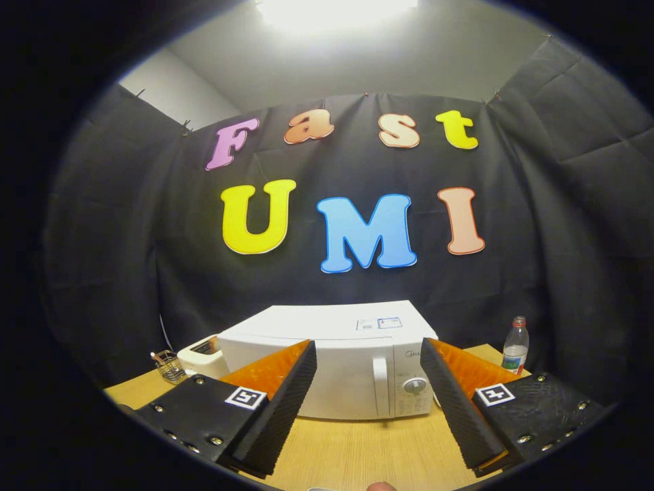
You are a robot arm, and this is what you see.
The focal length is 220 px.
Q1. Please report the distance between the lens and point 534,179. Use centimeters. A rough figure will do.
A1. about 53 centimeters

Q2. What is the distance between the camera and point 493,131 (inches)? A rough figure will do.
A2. about 27 inches

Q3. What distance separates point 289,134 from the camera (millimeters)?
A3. about 890 millimeters

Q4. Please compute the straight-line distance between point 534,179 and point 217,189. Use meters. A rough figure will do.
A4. about 1.29 meters

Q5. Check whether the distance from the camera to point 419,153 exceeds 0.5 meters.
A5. yes

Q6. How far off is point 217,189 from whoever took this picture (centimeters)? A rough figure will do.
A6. about 86 centimeters

